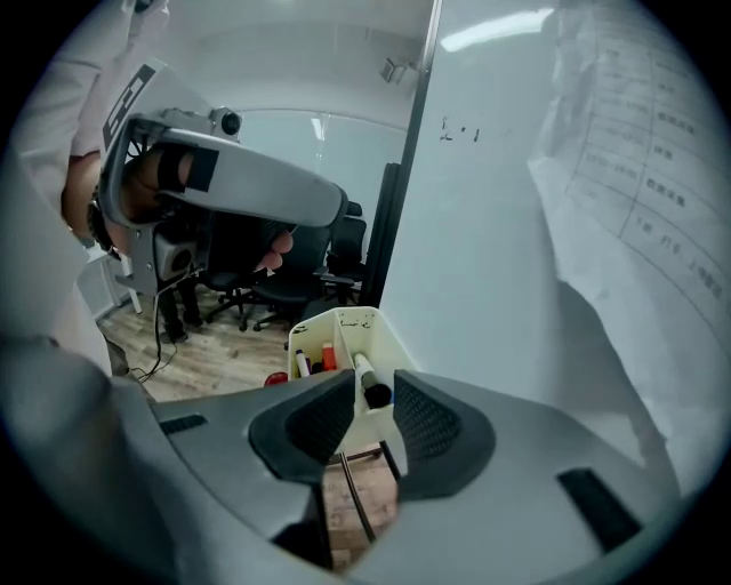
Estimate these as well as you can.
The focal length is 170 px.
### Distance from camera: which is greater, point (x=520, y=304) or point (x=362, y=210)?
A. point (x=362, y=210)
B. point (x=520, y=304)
A. point (x=362, y=210)

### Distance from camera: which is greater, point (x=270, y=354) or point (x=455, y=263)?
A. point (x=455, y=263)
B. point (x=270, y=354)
B. point (x=270, y=354)

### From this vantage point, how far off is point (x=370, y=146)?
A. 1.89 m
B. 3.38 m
A. 1.89 m

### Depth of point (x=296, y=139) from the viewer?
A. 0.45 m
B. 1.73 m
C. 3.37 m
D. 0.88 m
B. 1.73 m

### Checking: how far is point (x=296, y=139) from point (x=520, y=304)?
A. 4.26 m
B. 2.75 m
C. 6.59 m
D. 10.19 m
B. 2.75 m

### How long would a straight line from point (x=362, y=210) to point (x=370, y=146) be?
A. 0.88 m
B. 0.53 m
A. 0.88 m

